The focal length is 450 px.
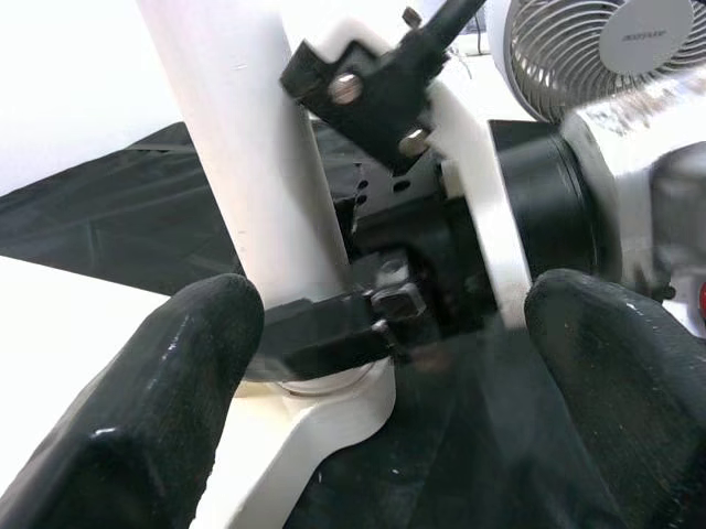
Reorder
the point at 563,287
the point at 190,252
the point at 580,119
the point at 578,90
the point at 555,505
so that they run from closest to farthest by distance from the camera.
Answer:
the point at 563,287, the point at 580,119, the point at 555,505, the point at 190,252, the point at 578,90

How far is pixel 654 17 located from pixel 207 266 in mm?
442

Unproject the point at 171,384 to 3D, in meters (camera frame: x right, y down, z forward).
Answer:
(-0.025, 0.016, 0.062)

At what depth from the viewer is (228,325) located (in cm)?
8.4

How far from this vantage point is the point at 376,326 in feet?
0.422

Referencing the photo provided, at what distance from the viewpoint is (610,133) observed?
0.106m

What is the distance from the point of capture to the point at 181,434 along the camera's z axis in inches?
2.45

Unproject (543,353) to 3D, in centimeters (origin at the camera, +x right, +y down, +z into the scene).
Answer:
(4.0, 1.9, 9.5)

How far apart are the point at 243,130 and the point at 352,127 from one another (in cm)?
3.7

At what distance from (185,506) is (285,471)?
0.351ft

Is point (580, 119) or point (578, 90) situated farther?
point (578, 90)

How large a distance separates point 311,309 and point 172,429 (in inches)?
3.14

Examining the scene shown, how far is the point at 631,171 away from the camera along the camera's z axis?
10.3 cm

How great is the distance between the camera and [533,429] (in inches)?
7.09

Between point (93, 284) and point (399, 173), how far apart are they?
10.19 inches

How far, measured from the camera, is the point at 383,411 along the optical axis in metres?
0.191

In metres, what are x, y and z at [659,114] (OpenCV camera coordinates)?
(0.071, -0.035, 0.104)

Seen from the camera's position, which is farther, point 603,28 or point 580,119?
point 603,28

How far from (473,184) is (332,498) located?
0.131 m

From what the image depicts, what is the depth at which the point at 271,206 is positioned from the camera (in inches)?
5.62

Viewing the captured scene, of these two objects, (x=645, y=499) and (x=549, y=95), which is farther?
(x=549, y=95)

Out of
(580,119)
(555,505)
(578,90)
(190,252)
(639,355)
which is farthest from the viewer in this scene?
(578,90)

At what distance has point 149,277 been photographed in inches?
12.60
